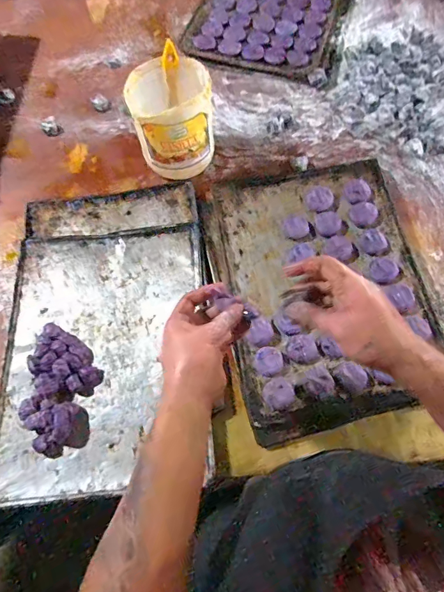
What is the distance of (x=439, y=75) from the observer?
85.3 cm

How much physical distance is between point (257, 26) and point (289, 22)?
7.8cm

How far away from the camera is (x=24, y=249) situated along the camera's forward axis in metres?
0.721

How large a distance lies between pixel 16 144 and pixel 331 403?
80.5cm

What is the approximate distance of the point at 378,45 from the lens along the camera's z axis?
90.3 centimetres

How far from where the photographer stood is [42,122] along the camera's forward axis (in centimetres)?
84.0

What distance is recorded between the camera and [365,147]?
2.634ft

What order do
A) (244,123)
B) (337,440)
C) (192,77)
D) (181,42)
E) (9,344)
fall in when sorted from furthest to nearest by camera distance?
1. (181,42)
2. (244,123)
3. (192,77)
4. (9,344)
5. (337,440)

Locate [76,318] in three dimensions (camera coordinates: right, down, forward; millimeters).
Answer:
(-250, 38, 662)

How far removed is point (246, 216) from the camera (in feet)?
2.363

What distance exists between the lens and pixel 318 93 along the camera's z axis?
866mm

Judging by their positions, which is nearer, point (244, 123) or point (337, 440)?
point (337, 440)

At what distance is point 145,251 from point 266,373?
0.307 m

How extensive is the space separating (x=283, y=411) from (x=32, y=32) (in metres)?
1.061

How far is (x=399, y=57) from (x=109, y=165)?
0.708 meters

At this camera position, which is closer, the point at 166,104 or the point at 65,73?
the point at 166,104

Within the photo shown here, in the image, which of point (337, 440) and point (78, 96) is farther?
point (78, 96)

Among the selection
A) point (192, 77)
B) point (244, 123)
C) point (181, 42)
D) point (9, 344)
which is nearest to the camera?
point (9, 344)

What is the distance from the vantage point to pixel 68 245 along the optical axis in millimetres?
718

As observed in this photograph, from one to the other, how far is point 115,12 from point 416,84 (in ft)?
2.522

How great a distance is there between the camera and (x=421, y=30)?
932 mm

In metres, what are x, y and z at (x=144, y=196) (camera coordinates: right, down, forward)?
(-0.152, -0.196, 0.758)

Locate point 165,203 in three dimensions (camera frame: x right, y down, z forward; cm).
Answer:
(-11.0, -17.9, 74.3)
